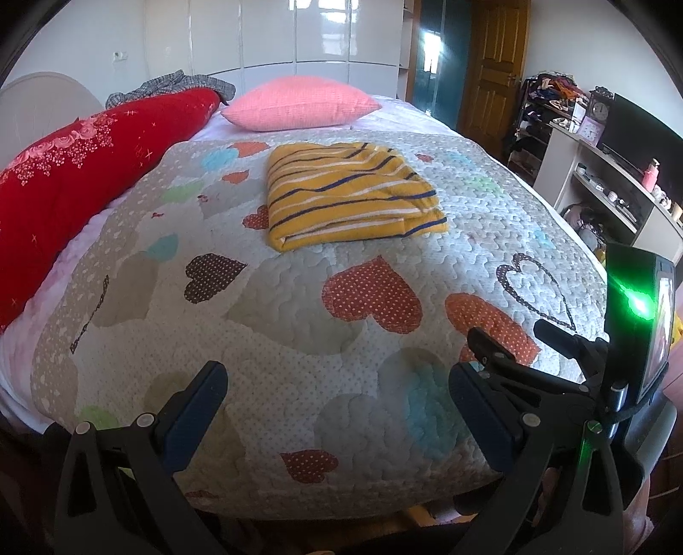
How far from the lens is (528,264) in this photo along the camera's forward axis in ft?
0.932

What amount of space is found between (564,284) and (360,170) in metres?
0.321

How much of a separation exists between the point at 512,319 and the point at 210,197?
0.460 meters

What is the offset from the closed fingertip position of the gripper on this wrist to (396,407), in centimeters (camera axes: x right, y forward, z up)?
(4.3, 4.5, -5.6)

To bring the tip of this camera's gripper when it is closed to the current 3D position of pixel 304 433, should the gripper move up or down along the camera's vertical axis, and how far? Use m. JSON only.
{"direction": "down", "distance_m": 0.071}

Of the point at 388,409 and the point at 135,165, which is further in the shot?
the point at 135,165

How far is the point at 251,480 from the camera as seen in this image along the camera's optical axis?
5.46 inches

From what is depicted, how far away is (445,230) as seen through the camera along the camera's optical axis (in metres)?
0.311

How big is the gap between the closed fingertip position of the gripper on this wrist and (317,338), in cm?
7.9

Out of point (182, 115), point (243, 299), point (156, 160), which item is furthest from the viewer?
point (182, 115)

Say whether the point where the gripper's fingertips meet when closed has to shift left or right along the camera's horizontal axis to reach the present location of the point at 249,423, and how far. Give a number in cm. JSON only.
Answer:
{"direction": "left", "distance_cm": 6.4}

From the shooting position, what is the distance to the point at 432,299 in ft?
0.791

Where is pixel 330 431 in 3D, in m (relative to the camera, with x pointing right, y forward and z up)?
(-0.006, 0.163, -0.104)

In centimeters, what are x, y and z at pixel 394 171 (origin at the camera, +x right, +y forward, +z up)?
(6.9, 30.1, 14.1)

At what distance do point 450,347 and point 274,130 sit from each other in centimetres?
71.8

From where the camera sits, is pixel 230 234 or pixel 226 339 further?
pixel 230 234

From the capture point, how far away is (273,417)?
16.6 centimetres

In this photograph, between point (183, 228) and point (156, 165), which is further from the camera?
point (156, 165)

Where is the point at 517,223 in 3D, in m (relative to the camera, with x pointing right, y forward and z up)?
(0.297, 0.353, 0.101)

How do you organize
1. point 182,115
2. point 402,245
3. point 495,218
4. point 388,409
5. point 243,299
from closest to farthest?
point 388,409 → point 243,299 → point 402,245 → point 495,218 → point 182,115

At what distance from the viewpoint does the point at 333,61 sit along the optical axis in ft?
5.152

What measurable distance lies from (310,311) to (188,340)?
0.112m

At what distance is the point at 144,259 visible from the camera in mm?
269

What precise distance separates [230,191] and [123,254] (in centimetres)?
20.2

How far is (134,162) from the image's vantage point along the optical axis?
405 mm

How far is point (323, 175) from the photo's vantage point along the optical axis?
11.67 inches

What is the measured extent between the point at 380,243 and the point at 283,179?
14.5 cm
